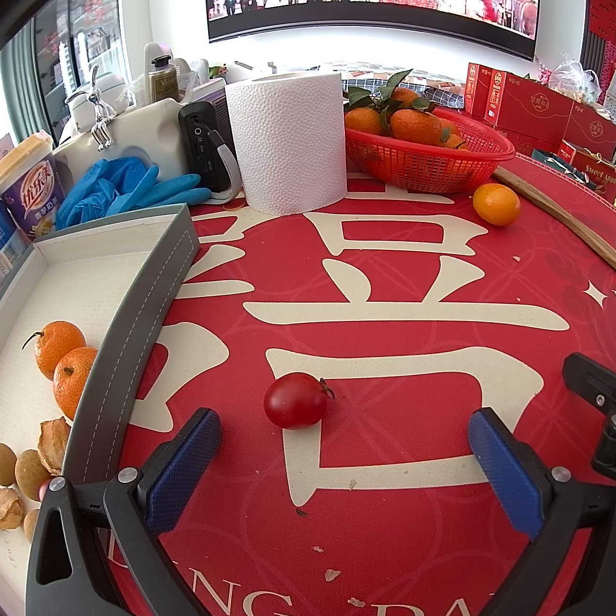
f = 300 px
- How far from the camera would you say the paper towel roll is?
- 14.2 centimeters.
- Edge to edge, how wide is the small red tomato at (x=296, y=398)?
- 2.3 centimeters.
